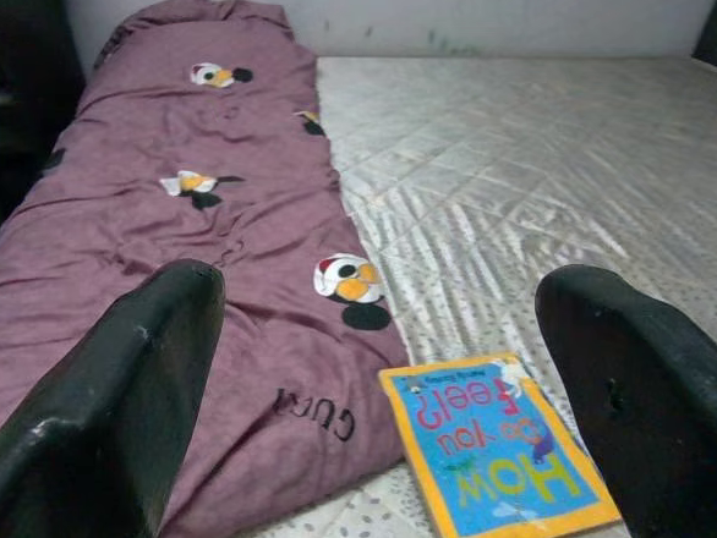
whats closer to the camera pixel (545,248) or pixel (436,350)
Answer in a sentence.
Pixel (436,350) is closest.

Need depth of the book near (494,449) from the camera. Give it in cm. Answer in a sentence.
It's about 44.8 centimeters away.

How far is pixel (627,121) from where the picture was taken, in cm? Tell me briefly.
111.4 centimeters from the camera.

